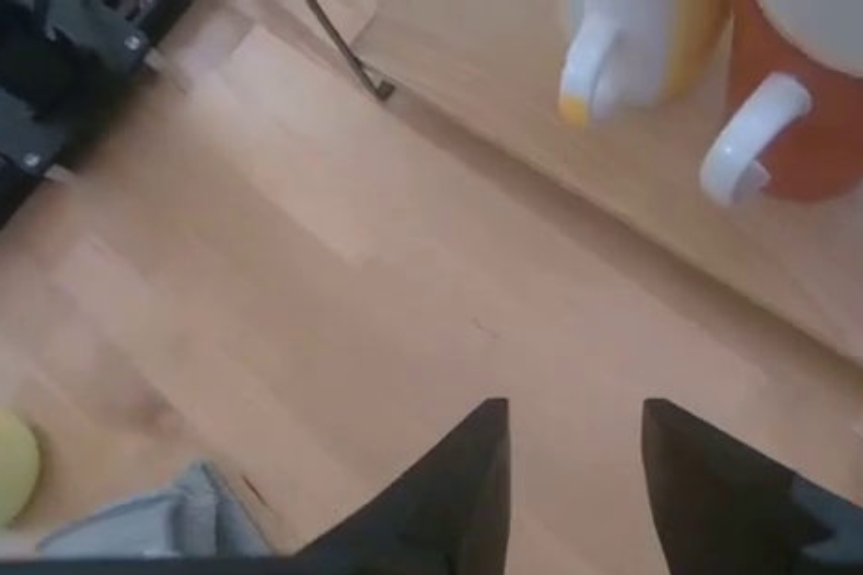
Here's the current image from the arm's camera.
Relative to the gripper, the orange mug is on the right.
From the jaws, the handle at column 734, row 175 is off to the right as seen in the photo.
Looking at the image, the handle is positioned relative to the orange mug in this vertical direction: down.
